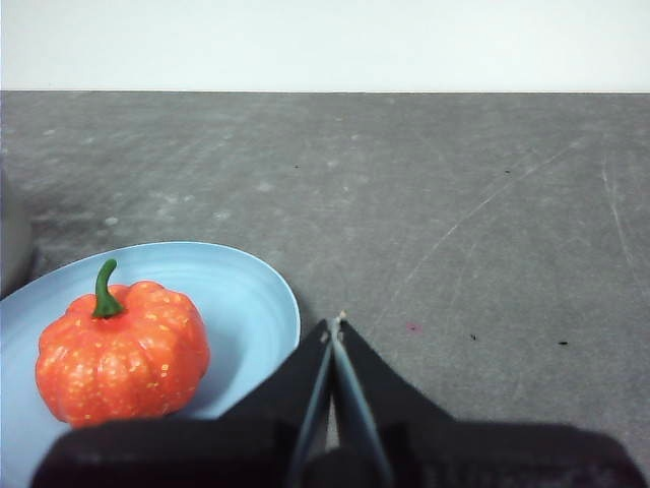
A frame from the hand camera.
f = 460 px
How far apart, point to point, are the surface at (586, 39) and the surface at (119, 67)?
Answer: Roughly 28.8 inches
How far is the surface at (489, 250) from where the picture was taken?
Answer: Roughly 14.3 inches
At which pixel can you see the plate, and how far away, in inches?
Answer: (245, 295), 12.5 inches
